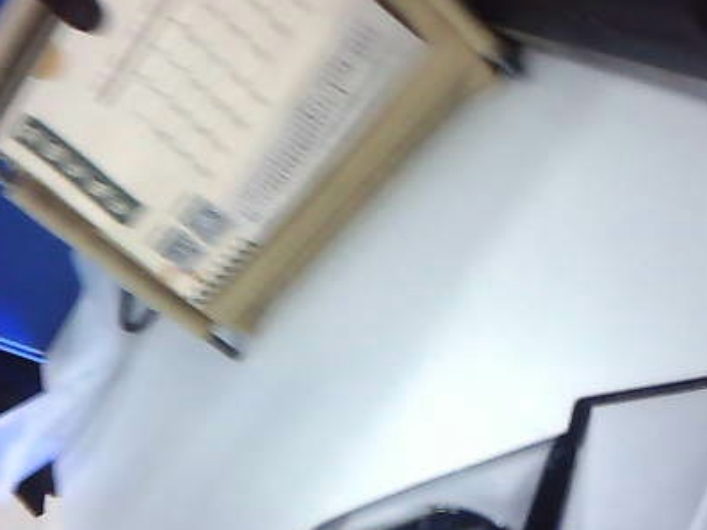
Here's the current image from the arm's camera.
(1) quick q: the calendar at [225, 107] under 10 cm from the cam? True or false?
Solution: False
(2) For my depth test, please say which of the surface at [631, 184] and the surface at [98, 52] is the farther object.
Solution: The surface at [98, 52] is the farther one.
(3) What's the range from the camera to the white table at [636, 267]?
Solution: That's 23 cm.
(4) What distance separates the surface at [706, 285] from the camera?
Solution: That's 21 cm.
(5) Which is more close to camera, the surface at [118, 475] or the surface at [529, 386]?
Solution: I'd say the surface at [529, 386].
